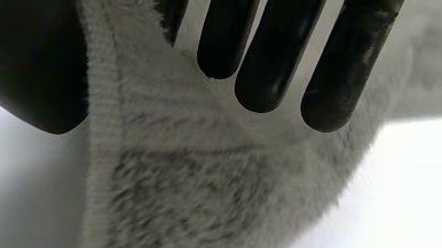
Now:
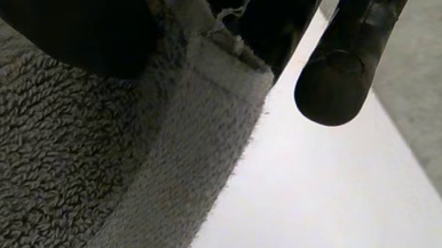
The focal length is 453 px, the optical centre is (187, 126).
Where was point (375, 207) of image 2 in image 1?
out of view
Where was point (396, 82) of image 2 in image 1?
out of view
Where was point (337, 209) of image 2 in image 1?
out of view
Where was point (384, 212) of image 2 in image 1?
out of view
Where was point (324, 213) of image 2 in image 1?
out of view
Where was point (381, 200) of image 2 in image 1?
out of view
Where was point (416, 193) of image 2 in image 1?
out of view
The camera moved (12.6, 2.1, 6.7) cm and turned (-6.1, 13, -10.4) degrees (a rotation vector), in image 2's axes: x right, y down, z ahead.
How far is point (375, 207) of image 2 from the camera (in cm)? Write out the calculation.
Same point in image 1: out of view, so can't triangulate
Depth ~ 38.4 cm
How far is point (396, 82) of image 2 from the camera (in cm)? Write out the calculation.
Same point in image 1: out of view, so can't triangulate
Depth ~ 50.8 cm
